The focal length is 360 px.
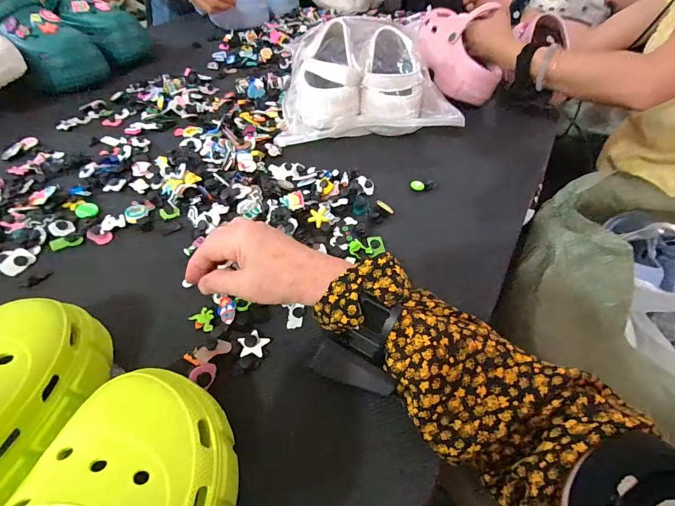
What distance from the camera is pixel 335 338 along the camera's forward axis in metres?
0.29

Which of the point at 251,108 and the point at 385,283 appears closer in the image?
the point at 385,283

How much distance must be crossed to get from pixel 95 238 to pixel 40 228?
0.213 feet

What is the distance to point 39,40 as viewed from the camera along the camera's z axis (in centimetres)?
61.0

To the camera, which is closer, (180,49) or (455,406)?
(455,406)

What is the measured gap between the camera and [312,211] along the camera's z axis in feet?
1.45

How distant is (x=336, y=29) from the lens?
0.59 m

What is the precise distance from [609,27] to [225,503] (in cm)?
124.2

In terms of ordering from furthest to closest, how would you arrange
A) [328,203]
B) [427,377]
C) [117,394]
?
[328,203] > [427,377] > [117,394]

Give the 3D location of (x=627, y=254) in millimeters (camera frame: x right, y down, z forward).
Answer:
(357, 2, 439)

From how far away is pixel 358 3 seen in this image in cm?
102.5

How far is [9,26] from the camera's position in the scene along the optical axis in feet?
2.00

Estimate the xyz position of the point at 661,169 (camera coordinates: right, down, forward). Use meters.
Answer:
(0.637, -0.164, 0.702)

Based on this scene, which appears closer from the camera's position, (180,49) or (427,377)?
(427,377)

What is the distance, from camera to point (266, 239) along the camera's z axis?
0.29 metres

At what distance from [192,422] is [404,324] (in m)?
0.16

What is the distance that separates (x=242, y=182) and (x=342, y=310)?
28.4 centimetres

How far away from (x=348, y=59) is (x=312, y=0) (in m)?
0.59

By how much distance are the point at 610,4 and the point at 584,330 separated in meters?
1.53

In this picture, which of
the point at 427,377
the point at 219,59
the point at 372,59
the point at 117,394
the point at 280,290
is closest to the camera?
the point at 117,394

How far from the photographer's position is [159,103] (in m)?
0.62

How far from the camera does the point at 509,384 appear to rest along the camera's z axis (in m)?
0.26

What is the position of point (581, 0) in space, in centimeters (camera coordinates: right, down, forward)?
(91.2, -94.4, 133.6)
